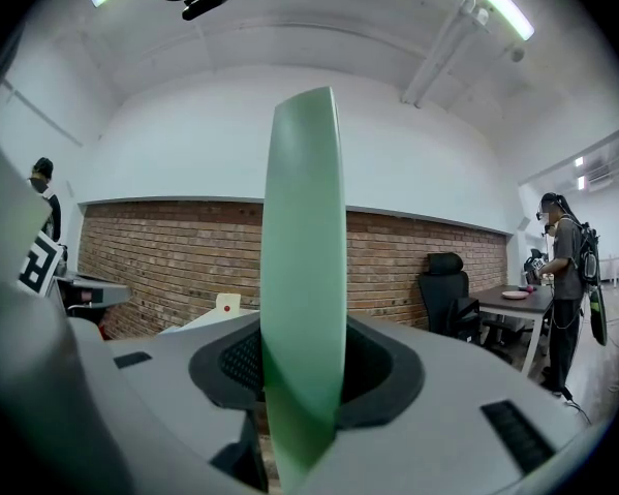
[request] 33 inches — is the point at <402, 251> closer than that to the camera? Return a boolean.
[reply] False
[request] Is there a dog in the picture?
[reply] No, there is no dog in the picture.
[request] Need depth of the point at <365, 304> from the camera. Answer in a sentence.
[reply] The scene depth at the point at <365, 304> is 40.6 inches.
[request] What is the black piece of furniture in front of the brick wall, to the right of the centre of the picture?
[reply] It is a black office chair.
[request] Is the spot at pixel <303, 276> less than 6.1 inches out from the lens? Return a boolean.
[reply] True
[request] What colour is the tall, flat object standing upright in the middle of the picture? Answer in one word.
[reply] Green
